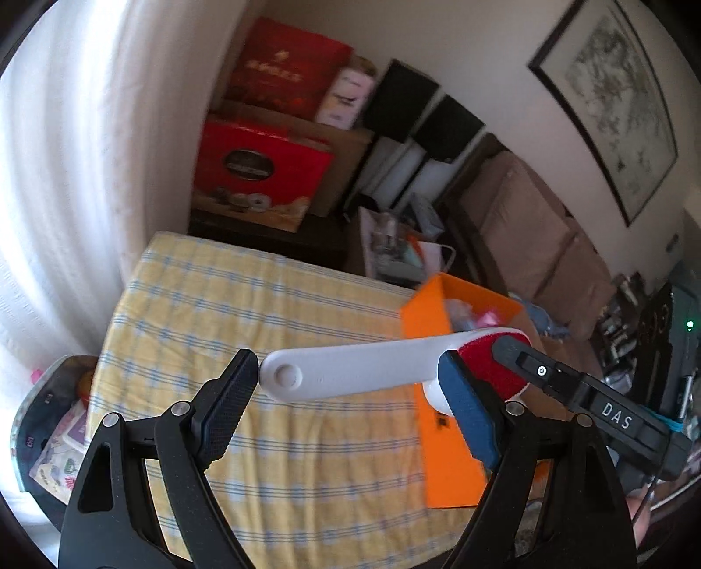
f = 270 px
(1) What is the distance between the camera and the surface at (253,314)? Tell me briefly.
Solution: The surface at (253,314) appears at a camera distance of 29.4 cm.
(2) How far does the camera sit from the surface at (489,175)? Tell me briefly.
Solution: In camera coordinates, the surface at (489,175) has a depth of 93.6 cm.
(3) Judging from the image, how far is the surface at (465,415) from the surface at (229,163)? Tell me briefly.
Solution: The straight-line distance between the surface at (465,415) and the surface at (229,163) is 58.9 cm.
